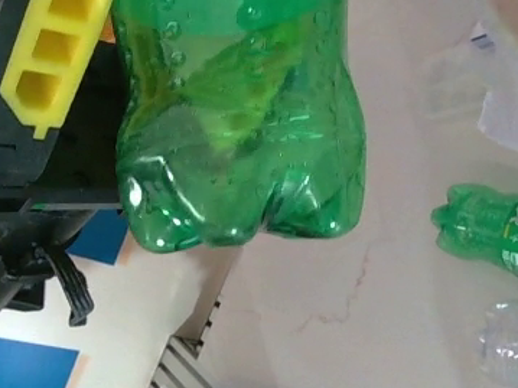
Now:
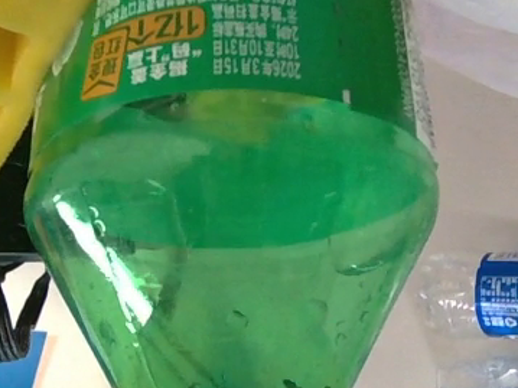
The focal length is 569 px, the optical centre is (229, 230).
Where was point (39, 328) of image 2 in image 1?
[74, 343]
